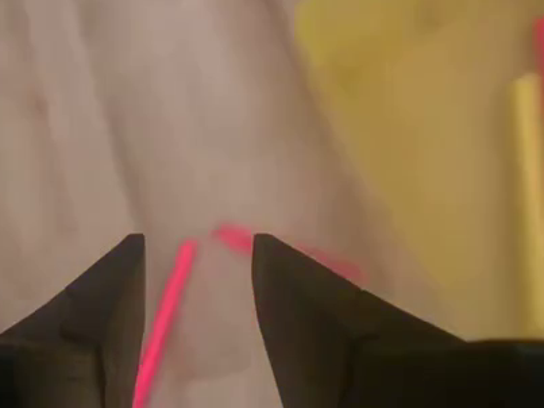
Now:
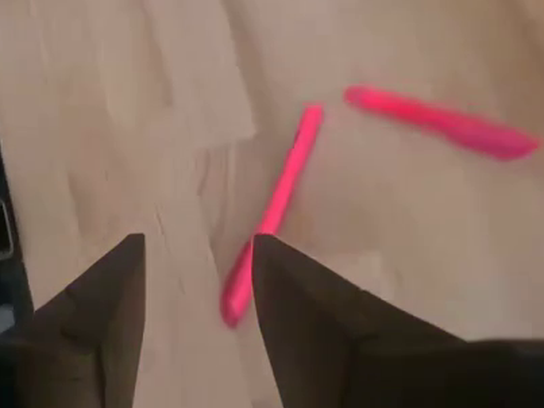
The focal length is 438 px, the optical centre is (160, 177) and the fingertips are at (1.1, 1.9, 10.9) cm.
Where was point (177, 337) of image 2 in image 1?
out of view
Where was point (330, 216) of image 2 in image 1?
[203, 343]
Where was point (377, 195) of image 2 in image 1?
[241, 323]
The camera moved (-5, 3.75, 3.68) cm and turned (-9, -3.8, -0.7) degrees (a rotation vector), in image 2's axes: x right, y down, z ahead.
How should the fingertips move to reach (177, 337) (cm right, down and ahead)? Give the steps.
In image 1: out of view, so can't triangulate
Depth: about 28.3 cm
Right of the camera = (x - centre x) * depth / focal length = (177 - 160) * 28.3 / 438 = 1.1 cm
Down from the camera = (y - centre y) * depth / focal length = (337 - 177) * 28.3 / 438 = 10.3 cm
Offset = (right, down, depth) - fingertips = (1.1, 10.3, 28.3) - (1.1, 1.9, 10.9) = (0.0, 8.4, 17.4) cm
Would closing now pinch that exact spot? no
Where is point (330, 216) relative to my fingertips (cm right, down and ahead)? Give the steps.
In image 1: (203, 343)
Lens distortion: small
With the camera's turn undone = (203, 343) rotated by (9, 3.8, 0.7) degrees = (228, 270)
Parallax in x = 228 - 330 = -102 px
Pixels from centre = 228 - 160 = 68 px
Depth = (focal length * move right - pixels from centre * move ahead) / parallax = (438 * (-5) - 68 * 3.68) / (-102) = (-2190 - 250.24) / (-102) = -2440.24 / (-102) = 23.9 cm
Right of the camera = (x - centre x) * depth / focal length = (330 - 160) * 23.9 / 438 = 9.3 cm
Down from the camera = (y - centre y) * depth / focal length = (216 - 177) * 23.9 / 438 = 2.1 cm
Offset = (right, down, depth) - fingertips = (9.3, 2.1, 23.9) - (1.1, 1.9, 10.9) = (8.2, 0.2, 13.0) cm
Would closing now pinch that exact spot? no
